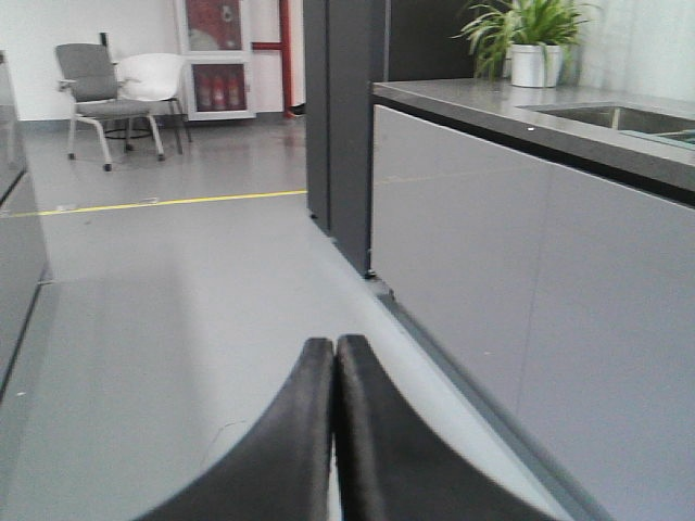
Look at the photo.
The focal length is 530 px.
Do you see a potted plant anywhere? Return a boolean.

true

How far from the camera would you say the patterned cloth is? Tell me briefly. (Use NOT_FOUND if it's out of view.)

NOT_FOUND

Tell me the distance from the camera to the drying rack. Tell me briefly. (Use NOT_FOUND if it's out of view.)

NOT_FOUND

